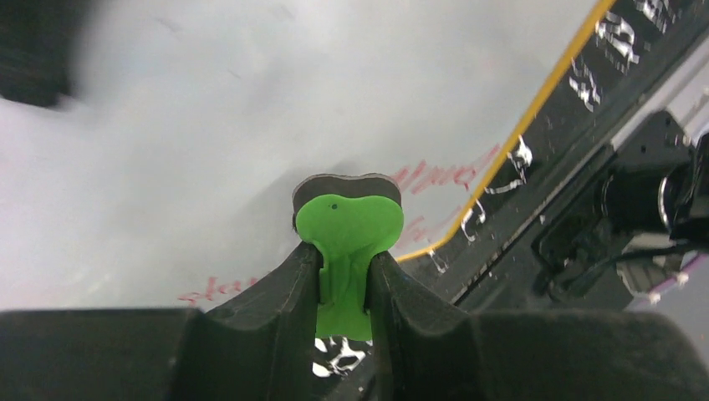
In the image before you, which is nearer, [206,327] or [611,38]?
[206,327]

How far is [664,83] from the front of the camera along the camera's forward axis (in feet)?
1.176

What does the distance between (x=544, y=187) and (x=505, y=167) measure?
0.150 ft

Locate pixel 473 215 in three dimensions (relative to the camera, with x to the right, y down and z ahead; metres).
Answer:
(0.109, 0.010, 0.315)

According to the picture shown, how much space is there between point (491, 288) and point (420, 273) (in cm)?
7.0

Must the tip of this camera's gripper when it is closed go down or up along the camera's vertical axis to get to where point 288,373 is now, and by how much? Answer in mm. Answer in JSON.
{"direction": "down", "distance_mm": 17}

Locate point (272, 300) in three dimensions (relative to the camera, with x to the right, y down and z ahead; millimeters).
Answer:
(-17, 22, 84)

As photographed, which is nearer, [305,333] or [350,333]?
[305,333]

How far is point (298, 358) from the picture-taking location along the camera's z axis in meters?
0.087

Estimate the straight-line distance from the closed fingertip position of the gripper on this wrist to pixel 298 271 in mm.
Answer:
46

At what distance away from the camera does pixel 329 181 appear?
124 mm

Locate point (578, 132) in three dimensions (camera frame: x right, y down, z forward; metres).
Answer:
(0.218, -0.068, 0.339)

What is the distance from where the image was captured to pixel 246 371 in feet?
0.168

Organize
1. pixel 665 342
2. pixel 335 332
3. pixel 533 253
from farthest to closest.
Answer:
pixel 533 253 → pixel 335 332 → pixel 665 342

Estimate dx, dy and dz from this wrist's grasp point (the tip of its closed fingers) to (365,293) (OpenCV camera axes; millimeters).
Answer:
(9, 15, -17)

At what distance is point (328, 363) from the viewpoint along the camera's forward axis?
291 millimetres

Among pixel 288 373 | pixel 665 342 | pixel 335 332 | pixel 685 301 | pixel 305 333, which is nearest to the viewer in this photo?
pixel 665 342

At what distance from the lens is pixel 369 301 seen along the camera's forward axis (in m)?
0.127

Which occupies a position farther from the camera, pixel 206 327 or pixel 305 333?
pixel 305 333

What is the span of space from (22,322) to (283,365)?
4.5cm

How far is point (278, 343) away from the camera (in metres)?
0.063

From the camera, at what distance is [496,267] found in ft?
1.062

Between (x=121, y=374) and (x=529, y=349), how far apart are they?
0.113 ft

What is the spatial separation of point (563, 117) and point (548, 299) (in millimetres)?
170

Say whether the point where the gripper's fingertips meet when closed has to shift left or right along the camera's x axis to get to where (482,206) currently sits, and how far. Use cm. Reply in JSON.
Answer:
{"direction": "right", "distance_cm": 12.0}

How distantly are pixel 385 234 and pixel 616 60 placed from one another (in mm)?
366

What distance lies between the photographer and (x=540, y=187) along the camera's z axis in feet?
1.086
